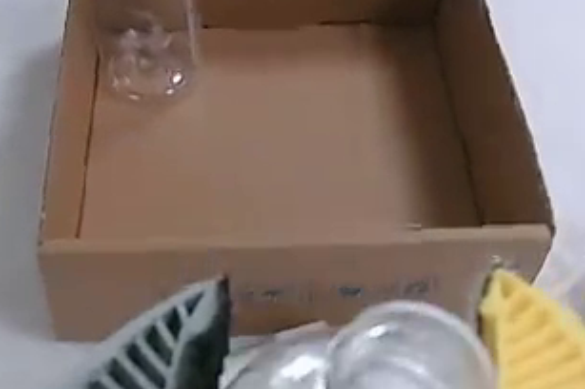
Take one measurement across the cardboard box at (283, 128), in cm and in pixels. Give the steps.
Real size ≈ 15.6 cm
Edge pixels: (51, 137), (523, 120)
Size in pixels = √((523 - 51)² + (137 - 120)²) = 472 px
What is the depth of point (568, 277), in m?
0.31
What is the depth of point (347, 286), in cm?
26.7
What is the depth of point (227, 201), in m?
0.32
